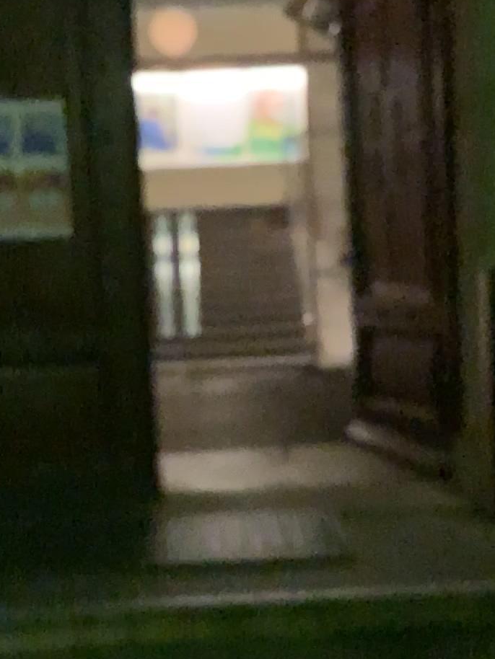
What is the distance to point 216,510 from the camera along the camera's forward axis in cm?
484

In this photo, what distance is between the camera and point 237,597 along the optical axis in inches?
158

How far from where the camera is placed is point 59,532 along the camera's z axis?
182 inches

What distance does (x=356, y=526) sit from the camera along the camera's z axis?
462 centimetres

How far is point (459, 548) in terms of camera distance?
436cm
